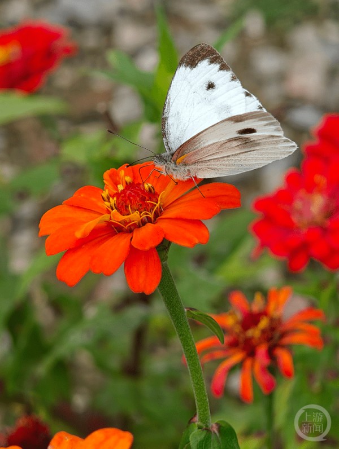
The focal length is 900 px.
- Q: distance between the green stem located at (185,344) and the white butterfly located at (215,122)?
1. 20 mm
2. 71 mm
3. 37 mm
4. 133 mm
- 2
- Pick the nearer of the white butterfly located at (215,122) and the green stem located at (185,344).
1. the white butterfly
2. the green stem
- 2
